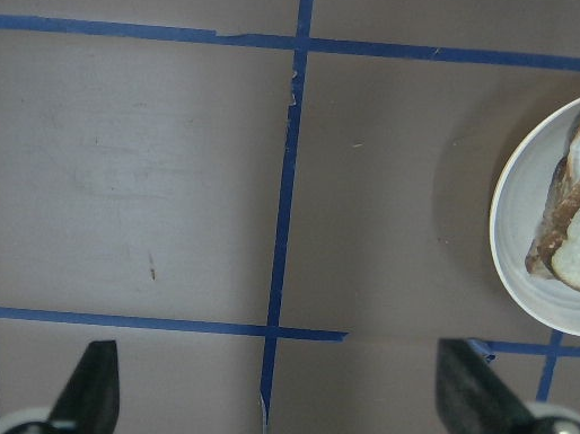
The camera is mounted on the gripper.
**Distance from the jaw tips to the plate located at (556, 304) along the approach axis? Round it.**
26 centimeters or so.

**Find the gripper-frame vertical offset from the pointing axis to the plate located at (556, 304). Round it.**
It's 9 centimeters down.

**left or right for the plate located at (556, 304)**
It's right for the plate located at (556, 304).

